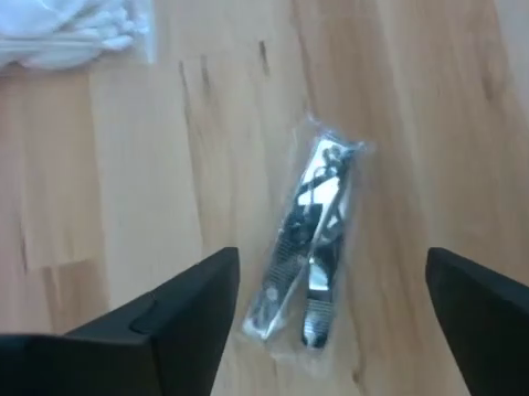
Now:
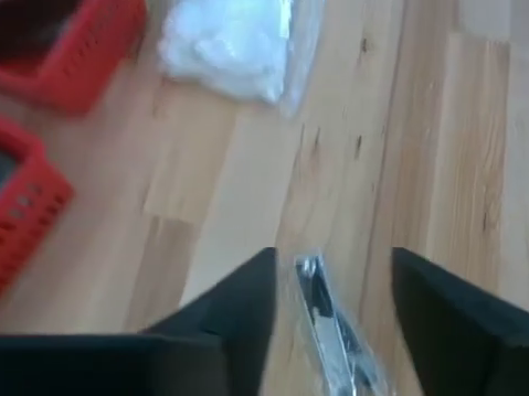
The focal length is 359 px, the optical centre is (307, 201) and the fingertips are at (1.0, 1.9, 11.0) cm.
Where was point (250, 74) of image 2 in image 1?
[64, 23]
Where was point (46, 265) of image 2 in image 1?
out of view
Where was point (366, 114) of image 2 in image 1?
[260, 7]
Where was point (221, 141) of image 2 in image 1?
[84, 133]
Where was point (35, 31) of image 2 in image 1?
out of view
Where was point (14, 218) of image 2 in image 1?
out of view
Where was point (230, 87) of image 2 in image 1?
[60, 54]
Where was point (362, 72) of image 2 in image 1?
out of view
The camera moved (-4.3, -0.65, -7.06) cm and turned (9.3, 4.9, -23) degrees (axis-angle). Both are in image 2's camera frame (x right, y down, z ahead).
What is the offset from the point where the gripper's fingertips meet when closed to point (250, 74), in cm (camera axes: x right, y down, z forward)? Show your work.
Same point in image 1: (64, 23)
Lens distortion: small
With the camera's turn undone = (64, 23) rotated by (-9.3, -4.9, 23) degrees = (118, 1)
Shift in x = 118 - 250 = -132 px
Pixels from centre = 118 - 307 = -189 px
Depth = (focal length * move right - pixels from centre * move ahead) / shift = (359 * (-4.3) - (-189) * (-7.06)) / (-132) = (-1543.7 - 1334.34) / (-132) = -2878.04 / (-132) = 21.8 cm
Right of the camera = (x - centre x) * depth / focal length = (250 - 307) * 21.8 / 359 = -3.5 cm
Down from the camera = (y - centre y) * depth / focal length = (74 - 201) * 21.8 / 359 = -7.7 cm
From the fingertips = (right, down, depth) - fingertips = (-3.5, -7.7, 21.8) - (1.0, 1.9, 11.0) = (-4.5, -9.6, 10.8) cm
Between the fingers? no
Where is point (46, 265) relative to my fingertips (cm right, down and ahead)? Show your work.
Same point in image 1: out of view, so can't triangulate
Depth ≈ 20.0 cm
Right of the camera ≈ -14.7 cm
Down from the camera ≈ 3.6 cm
From the fingertips = (right, down, depth) - fingertips = (-14.7, 3.6, 20.0) - (1.0, 1.9, 11.0) = (-15.7, 1.7, 9.0) cm
Between the fingers? no
